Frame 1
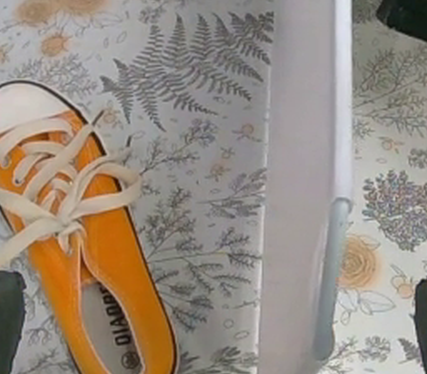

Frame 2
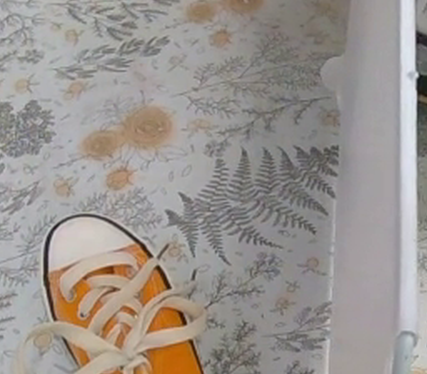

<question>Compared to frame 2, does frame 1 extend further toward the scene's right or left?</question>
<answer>right</answer>
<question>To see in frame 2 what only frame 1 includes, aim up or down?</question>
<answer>down</answer>
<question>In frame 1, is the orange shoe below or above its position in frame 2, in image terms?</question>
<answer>above</answer>
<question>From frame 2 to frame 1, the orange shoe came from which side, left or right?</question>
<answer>right</answer>
